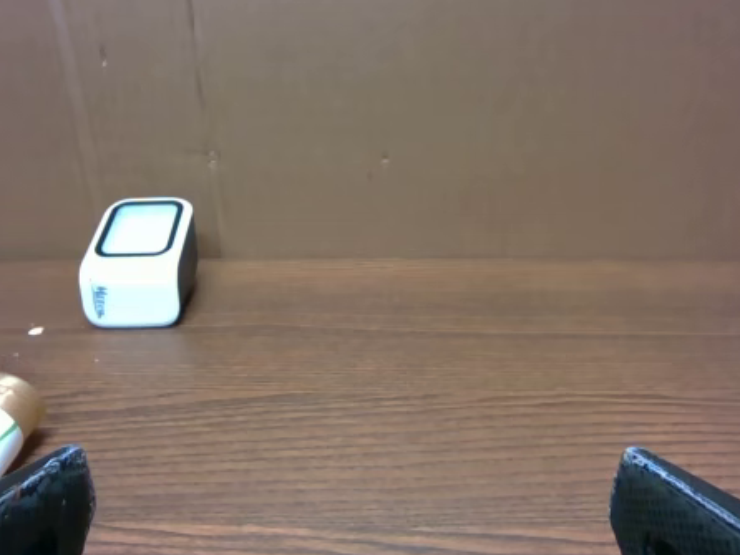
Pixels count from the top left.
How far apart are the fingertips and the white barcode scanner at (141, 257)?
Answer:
44.4 cm
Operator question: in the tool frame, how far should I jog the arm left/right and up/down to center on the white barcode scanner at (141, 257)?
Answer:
19.2 cm left and 11.5 cm down
